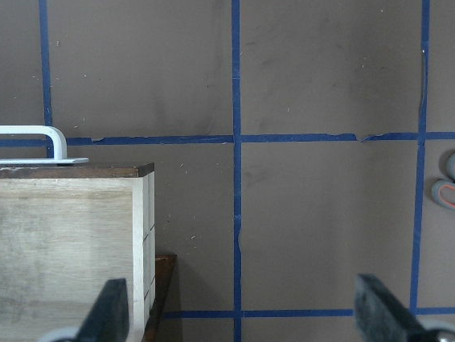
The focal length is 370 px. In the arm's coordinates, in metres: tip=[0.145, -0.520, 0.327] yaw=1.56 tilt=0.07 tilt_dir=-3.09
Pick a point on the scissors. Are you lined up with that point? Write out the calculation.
Scissors: pixel (442, 185)
Spot straight below the gripper: (223, 185)
Gap right in the image ~ 0.284 m
Gap up in the image ~ -0.005 m
Image right, in the arm's axes = (cos(yaw), sin(yaw)) = (cos(1.56), sin(1.56)) = (0.011, 1.000)
Image up, in the arm's axes = (-sin(yaw), cos(yaw)) = (-1.000, 0.011)
Move = gap right * image right + gap up * image up = 0.284 * (0.011, 1.000) + (-0.005) * (-1.000, 0.011) = (0.008, 0.284) m
Target = tip + move = (0.145, -0.520) + (0.008, 0.284) = (0.153, -0.236) m
Length of the move = sqrt(0.008**2 + 0.284**2) = 0.284 m
Lined up (within 0.02 m)? 0.284 >= 0.02, so no
